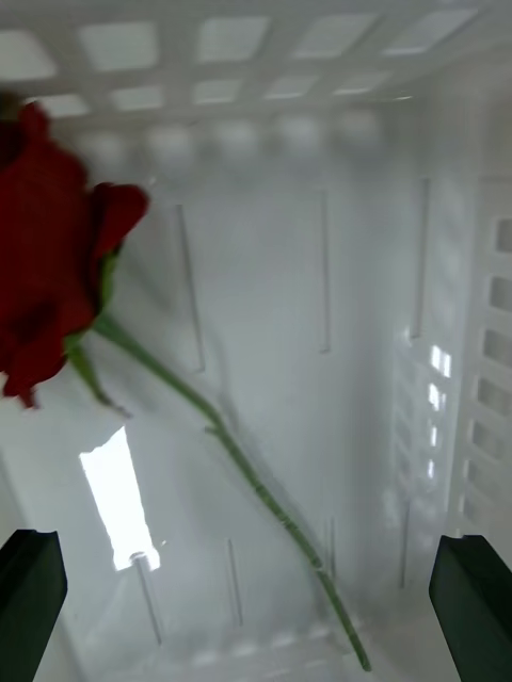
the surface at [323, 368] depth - 20.6 cm
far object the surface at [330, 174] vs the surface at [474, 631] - the surface at [330, 174]
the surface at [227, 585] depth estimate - 24.9 cm
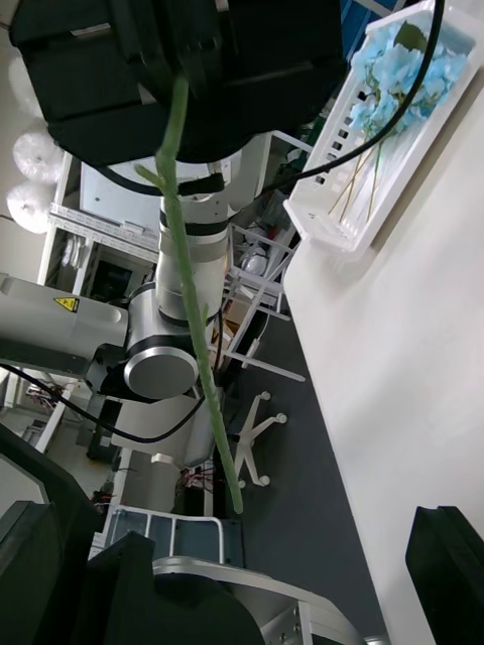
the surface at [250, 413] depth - 279.7 cm
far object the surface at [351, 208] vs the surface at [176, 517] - the surface at [176, 517]
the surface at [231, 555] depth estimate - 234.0 cm
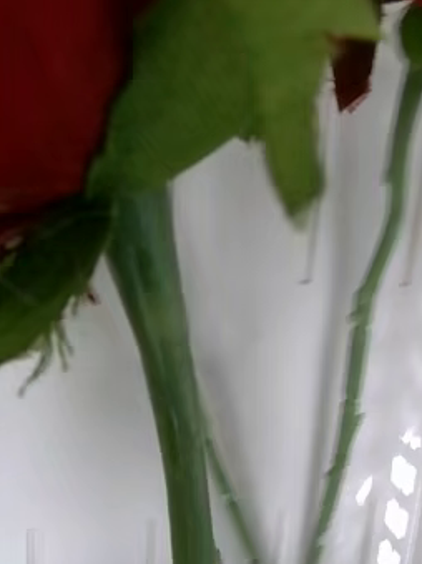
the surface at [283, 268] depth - 26.9 cm
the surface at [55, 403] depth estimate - 25.5 cm
